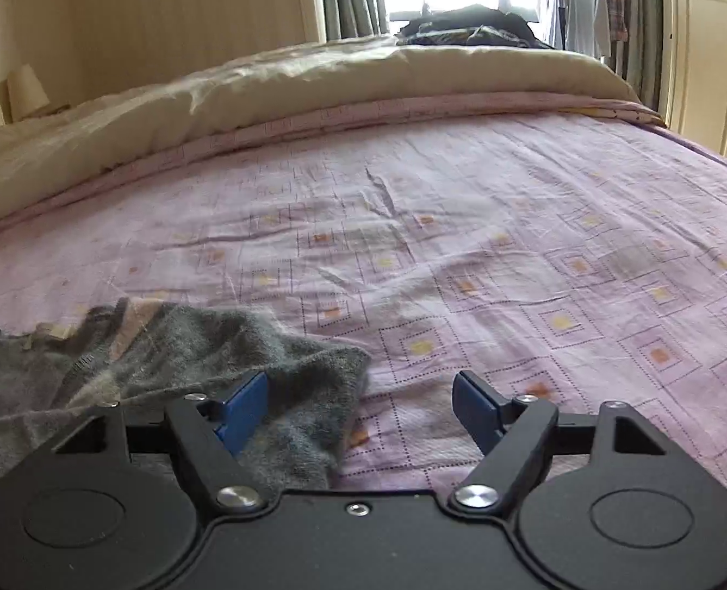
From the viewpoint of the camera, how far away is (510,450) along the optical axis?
0.070m

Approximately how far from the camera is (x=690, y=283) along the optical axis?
20.4 cm

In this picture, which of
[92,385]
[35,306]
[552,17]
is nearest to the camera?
[92,385]

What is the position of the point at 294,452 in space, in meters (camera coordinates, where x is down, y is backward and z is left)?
(0.058, -0.140, 0.025)

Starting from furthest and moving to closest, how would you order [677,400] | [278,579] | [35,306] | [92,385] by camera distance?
1. [35,306]
2. [92,385]
3. [677,400]
4. [278,579]

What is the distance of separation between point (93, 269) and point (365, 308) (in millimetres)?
263

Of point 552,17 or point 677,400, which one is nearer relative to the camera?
point 677,400

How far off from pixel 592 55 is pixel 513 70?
5.005ft

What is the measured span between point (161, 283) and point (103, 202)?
1.017 ft

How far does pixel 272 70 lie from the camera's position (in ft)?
1.835

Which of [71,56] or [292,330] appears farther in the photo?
[71,56]

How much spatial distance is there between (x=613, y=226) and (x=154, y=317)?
13.00 inches

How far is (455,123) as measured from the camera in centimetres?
51.7

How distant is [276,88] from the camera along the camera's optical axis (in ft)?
1.734

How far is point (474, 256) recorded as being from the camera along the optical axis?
0.829 ft

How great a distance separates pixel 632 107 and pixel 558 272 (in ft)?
1.979

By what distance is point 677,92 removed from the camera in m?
1.284

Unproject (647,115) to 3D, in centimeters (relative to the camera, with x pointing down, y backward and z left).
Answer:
(-33.1, -56.6, -53.4)

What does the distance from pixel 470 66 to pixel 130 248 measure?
550 mm

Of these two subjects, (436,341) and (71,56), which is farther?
(71,56)

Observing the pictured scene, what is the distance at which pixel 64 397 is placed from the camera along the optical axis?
17.8 centimetres

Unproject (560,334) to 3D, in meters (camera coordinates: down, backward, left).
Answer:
(0.021, -0.191, -0.101)

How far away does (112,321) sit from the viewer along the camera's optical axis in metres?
0.227
